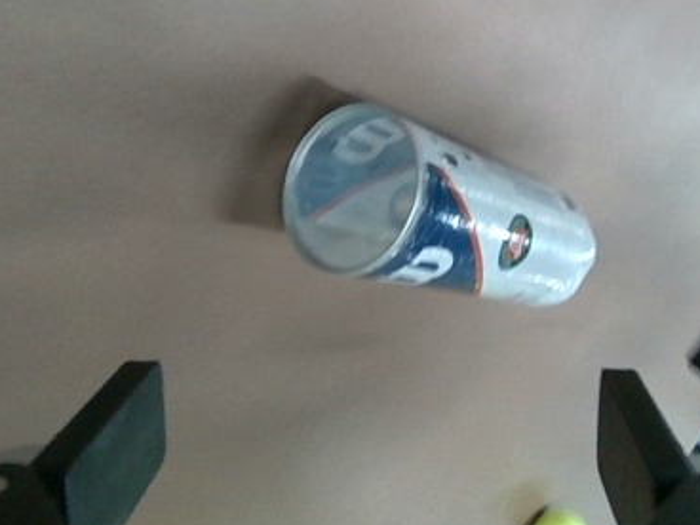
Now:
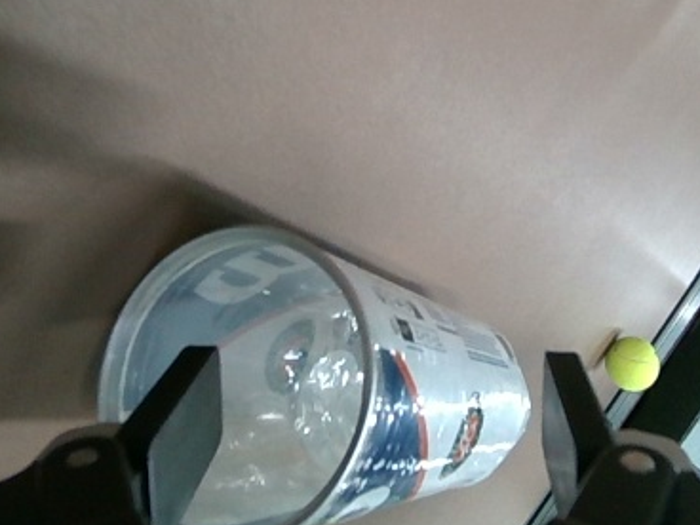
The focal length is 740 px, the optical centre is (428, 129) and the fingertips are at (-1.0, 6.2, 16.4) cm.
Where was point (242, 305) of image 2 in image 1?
[365, 165]
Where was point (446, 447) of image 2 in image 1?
[495, 247]
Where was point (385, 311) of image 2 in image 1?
[434, 147]
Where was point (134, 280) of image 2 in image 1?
[294, 145]
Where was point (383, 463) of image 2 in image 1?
[435, 249]
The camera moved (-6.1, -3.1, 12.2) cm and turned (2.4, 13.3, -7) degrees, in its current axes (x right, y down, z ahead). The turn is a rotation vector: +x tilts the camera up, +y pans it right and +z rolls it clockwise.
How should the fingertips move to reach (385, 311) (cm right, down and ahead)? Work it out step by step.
Same point in image 1: (434, 147)
Lens distortion: small
Corrected for the turn = (434, 147) rotated by (-2.4, -13.3, 7) degrees = (255, 169)
Shift in y = 169 - 311 = -142 px
Pixels from centre = 169 - 129 = 40 px
Depth = (focal length · move down - pixels from centre · move ahead) / shift = (740 · (-3.1) - 40 · 12.2) / (-142) = (-2294 - 488) / (-142) = -2782 / (-142) = 19.6 cm
Right of the camera = (x - centre x) · depth / focal length = (385 - 428) · 19.6 / 740 = -1.1 cm
Down from the camera = (y - centre y) · depth / focal length = (311 - 129) · 19.6 / 740 = 4.8 cm
From the fingertips = (right, down, depth) - fingertips = (-1.1, 4.8, 19.6) - (-1.0, 6.2, 16.4) = (-0.1, -1.4, 3.2) cm
If I closed now, would that point be between the fingertips? no
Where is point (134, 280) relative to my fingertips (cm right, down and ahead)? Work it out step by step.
Same point in image 1: (294, 145)
Lens distortion: small
Corrected for the turn = (294, 145) rotated by (-2.4, -13.3, 7) degrees = (102, 150)
Shift in y = 150 - 280 = -130 px
Pixels from centre = 150 - 129 = 21 px
Depth = (focal length · move down - pixels from centre · move ahead) / shift = (740 · (-3.1) - 21 · 12.2) / (-130) = (-2294 - 256.2) / (-130) = -2550.2 / (-130) = 19.6 cm
Right of the camera = (x - centre x) · depth / focal length = (134 - 428) · 19.6 / 740 = -7.8 cm
Down from the camera = (y - centre y) · depth / focal length = (280 - 129) · 19.6 / 740 = 4.0 cm
From the fingertips = (right, down, depth) - fingertips = (-7.8, 4.0, 19.6) - (-1.0, 6.2, 16.4) = (-6.8, -2.2, 3.2) cm
If I closed now, would that point be between the fingertips? no
